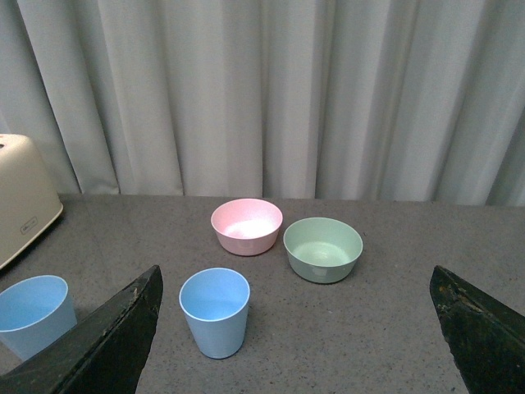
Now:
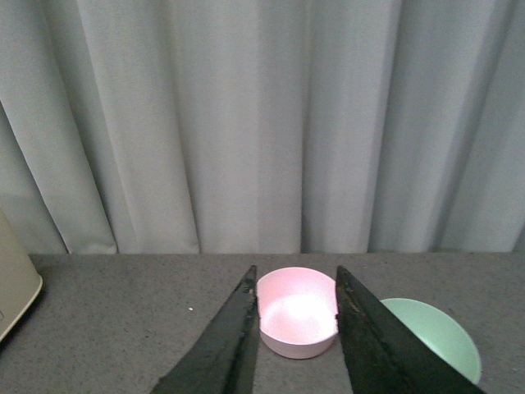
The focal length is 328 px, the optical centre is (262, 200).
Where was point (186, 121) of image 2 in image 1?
[173, 88]
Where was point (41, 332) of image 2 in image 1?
[63, 238]
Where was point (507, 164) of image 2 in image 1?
[418, 130]
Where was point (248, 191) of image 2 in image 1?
[219, 144]
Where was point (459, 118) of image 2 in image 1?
[375, 91]
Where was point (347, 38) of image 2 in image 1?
[289, 28]
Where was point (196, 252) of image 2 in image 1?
[180, 194]
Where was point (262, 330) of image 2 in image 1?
[219, 232]
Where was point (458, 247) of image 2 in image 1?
[389, 199]
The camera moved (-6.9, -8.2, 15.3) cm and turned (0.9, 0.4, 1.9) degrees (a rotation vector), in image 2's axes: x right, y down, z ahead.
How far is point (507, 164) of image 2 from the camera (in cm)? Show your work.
In image 1: (418, 130)
Lens distortion: small
Without the rotation = (418, 130) rotated by (-0.9, -0.4, -1.9) degrees = (412, 131)
Disparity in x = 412 - 507 = -95 px
Pixels from centre = 412 - 262 = 150 px
Depth = (focal length × move right - pixels from centre × move ahead) / disparity = (328 × (-6.9) - 150 × 15.3) / (-95) = (-2263.2 - 2295) / (-95) = -4558.2 / (-95) = 48.0 cm
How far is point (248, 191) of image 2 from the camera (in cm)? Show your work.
In image 1: (219, 144)
Lens distortion: small
Without the rotation = (219, 144) rotated by (-0.9, -0.4, -1.9) degrees = (215, 151)
Disparity in y = 151 - 191 = -40 px
Pixels from centre = 151 - 200 = -49 px
Depth = (focal length × move down - pixels from centre × move ahead) / disparity = (328 × (-8.2) - (-49) × 15.3) / (-40) = (-2689.6 - (-749.7)) / (-40) = -1939.9 / (-40) = 48.5 cm
